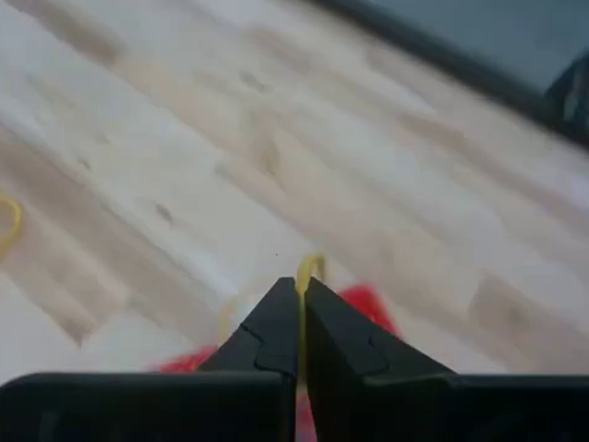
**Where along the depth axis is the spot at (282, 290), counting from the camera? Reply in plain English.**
The distance between the lens and the spot at (282, 290) is 9.7 cm.

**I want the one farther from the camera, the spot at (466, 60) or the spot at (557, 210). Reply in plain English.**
Of the two, the spot at (466, 60) and the spot at (557, 210), the farther is the spot at (466, 60).

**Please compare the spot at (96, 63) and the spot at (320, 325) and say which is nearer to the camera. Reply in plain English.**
Between the spot at (96, 63) and the spot at (320, 325), the one that comes first in depth is the spot at (320, 325).

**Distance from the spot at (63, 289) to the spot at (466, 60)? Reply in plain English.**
Going straight from the spot at (466, 60) to the spot at (63, 289) covers 42.1 cm.

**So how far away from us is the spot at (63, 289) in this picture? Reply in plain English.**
The photo places the spot at (63, 289) at a depth of 24.9 cm.

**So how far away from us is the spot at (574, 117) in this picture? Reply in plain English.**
Along the camera's viewing axis, the spot at (574, 117) is 38.5 cm out.

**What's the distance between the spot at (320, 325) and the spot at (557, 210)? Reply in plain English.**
The segment joining the spot at (320, 325) and the spot at (557, 210) has a length of 35.2 cm.

